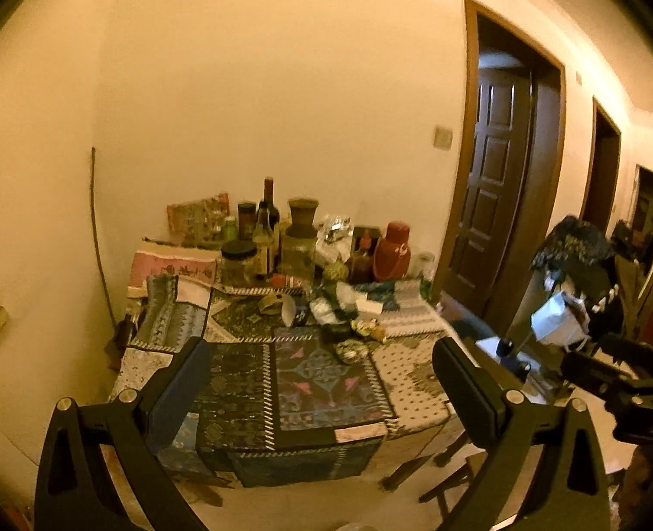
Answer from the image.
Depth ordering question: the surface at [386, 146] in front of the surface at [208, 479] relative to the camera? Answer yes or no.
No
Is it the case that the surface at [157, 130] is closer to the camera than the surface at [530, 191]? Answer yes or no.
Yes
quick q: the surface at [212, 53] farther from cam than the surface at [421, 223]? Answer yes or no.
No
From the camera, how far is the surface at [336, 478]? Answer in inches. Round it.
17 inches
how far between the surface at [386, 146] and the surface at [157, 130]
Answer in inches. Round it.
33 inches
